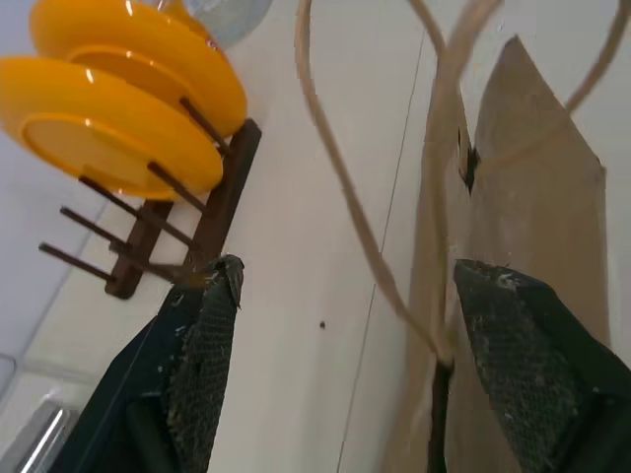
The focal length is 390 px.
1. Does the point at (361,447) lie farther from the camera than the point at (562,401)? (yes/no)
yes
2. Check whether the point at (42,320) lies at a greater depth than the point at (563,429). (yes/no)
yes
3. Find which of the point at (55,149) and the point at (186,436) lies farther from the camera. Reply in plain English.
The point at (55,149) is more distant.
